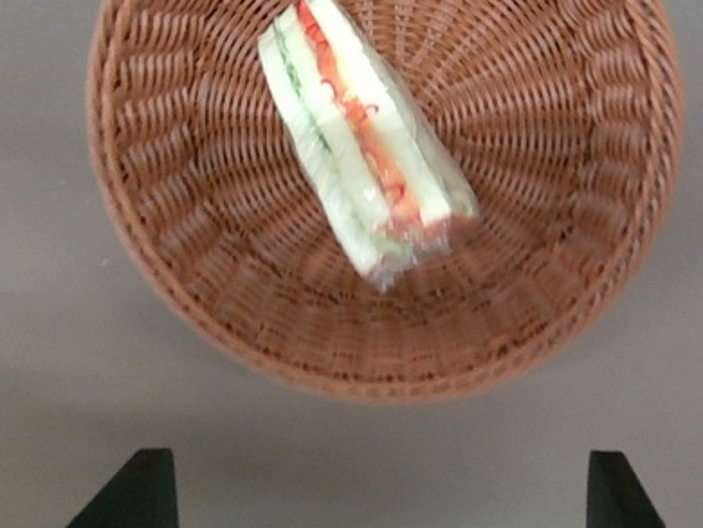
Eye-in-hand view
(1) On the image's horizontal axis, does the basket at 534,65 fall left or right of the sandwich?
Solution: Right.
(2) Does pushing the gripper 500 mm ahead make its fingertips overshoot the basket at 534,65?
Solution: Yes.
